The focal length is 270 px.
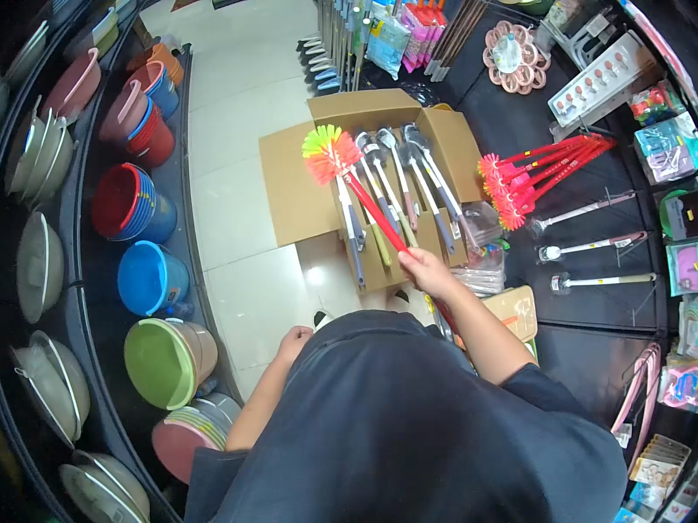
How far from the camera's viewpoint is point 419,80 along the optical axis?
44.49 inches

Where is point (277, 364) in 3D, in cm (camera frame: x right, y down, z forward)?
(-15.0, 21.2, 51.2)

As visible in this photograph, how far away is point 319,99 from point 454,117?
560 millimetres

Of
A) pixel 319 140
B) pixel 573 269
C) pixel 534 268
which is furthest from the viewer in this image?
pixel 534 268

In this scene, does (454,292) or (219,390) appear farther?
(219,390)

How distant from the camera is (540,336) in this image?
103.1 cm

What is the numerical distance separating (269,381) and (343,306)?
3.070ft

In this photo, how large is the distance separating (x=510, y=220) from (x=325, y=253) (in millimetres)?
957

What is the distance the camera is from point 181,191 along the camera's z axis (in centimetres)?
126.4

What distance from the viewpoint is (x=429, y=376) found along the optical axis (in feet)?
0.869

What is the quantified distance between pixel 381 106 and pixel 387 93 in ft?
0.254

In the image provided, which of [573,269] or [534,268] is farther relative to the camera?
[534,268]

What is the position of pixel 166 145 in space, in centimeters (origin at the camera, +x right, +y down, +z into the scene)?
(-101.3, -63.8, 112.6)

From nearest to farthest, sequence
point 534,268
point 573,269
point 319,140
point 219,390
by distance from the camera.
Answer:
1. point 319,140
2. point 573,269
3. point 534,268
4. point 219,390

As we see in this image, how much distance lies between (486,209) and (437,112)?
1.738ft

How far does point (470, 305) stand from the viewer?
411 millimetres

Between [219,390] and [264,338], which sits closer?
[219,390]

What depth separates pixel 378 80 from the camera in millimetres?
1250

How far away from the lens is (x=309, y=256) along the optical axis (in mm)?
1440

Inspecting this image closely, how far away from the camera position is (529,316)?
3.281 ft

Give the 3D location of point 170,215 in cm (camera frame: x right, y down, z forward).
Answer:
(-92.0, -23.4, 114.1)

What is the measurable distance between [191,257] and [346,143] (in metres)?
1.174

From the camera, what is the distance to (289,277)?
1.397 metres
